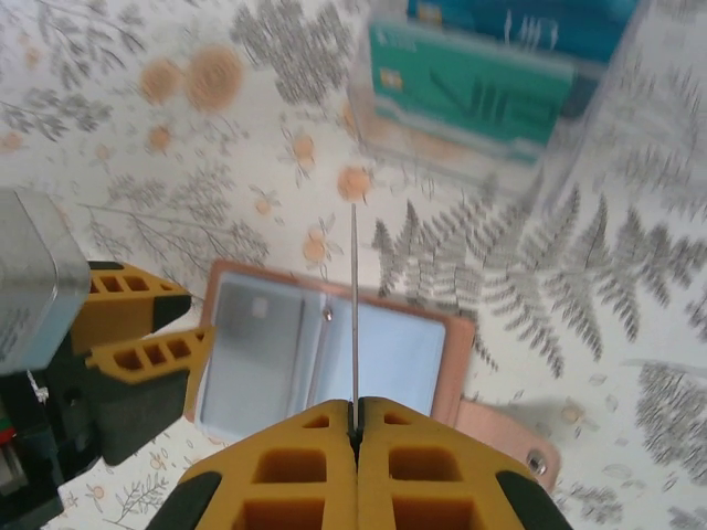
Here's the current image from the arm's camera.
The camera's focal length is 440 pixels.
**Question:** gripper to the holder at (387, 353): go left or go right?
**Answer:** Right, that's it.

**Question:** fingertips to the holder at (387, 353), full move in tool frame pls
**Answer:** The gripper should go 1.7 centimeters right, 7.6 centimeters down and 12.2 centimeters forward.

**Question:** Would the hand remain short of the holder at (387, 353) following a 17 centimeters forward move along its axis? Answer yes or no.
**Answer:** no

